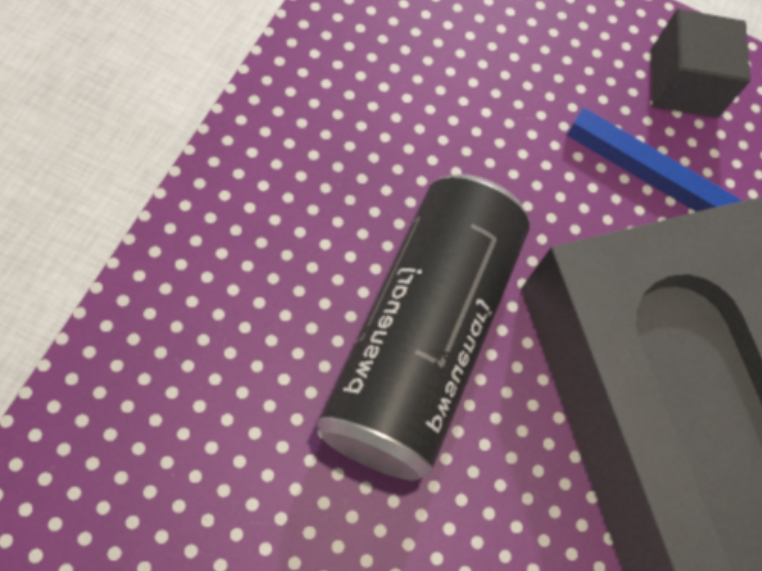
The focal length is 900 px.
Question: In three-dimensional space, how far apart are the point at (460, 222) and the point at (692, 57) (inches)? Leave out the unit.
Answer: 6.7

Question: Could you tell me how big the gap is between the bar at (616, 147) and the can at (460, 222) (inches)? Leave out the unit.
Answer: 2.9

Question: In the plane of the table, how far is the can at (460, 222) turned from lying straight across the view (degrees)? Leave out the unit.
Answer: 66

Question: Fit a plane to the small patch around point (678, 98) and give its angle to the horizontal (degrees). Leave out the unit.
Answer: 90

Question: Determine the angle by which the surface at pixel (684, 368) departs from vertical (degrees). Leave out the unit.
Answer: 90

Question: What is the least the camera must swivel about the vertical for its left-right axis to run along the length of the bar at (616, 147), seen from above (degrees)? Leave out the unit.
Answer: 31

